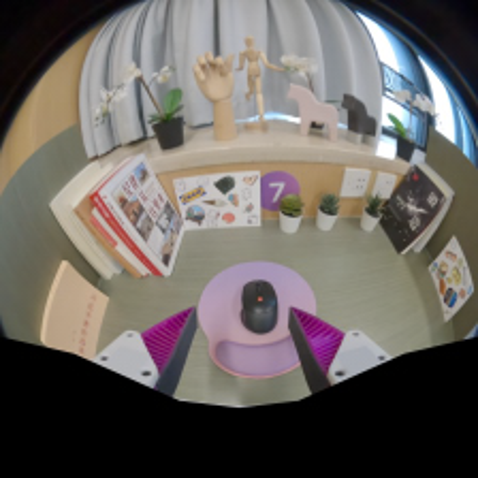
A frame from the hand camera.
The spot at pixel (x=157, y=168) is 0.19 m above the work surface.
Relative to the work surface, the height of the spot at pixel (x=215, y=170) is 0.16 m.
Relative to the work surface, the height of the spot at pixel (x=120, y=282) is 0.00 m.
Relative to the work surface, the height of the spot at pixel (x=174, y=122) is 0.28 m.
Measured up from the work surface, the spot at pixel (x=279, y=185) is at 0.11 m.
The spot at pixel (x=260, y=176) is 0.13 m above the work surface.
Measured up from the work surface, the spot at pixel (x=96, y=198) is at 0.23 m.
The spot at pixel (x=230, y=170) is 0.15 m above the work surface.
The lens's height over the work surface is 0.34 m.
